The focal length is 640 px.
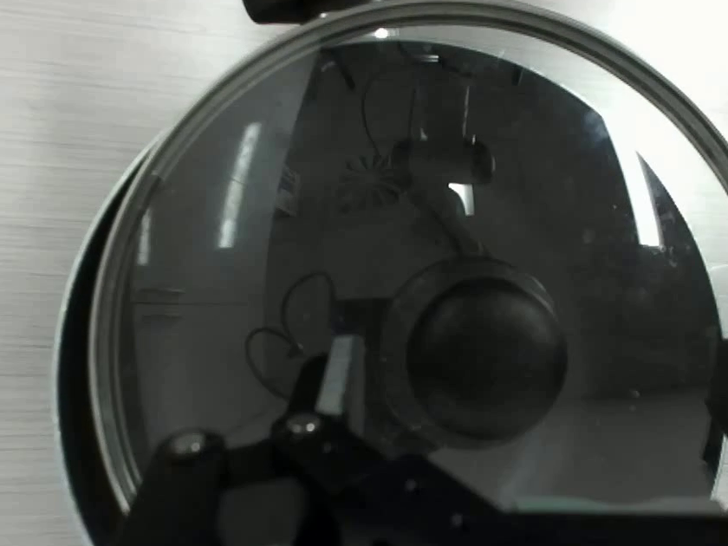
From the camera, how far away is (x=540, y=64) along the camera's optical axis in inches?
8.94

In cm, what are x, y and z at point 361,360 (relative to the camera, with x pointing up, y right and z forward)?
(-2.0, 0.0, 14.5)

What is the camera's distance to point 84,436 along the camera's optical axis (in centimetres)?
22.7

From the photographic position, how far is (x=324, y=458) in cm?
10.7

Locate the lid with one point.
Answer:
(595, 225)

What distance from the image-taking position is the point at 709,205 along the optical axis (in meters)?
0.223

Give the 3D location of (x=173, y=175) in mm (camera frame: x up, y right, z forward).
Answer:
(33, -65, 226)

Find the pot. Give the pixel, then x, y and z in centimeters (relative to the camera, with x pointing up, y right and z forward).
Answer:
(75, 392), at (-4.1, -9.9, 22.8)

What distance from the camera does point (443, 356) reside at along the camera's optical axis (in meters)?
0.194

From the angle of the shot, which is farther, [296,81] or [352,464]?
[296,81]

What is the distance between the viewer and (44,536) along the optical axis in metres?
0.308

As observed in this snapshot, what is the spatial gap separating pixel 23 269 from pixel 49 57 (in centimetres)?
10.6

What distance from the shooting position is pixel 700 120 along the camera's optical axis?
0.715 feet

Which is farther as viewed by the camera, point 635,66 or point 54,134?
point 54,134

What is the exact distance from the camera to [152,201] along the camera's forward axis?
0.226 meters

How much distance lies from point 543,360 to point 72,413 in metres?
0.160

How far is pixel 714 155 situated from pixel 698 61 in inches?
8.17

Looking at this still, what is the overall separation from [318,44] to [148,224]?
8.6 cm

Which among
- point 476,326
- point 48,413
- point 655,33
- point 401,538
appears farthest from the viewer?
point 655,33
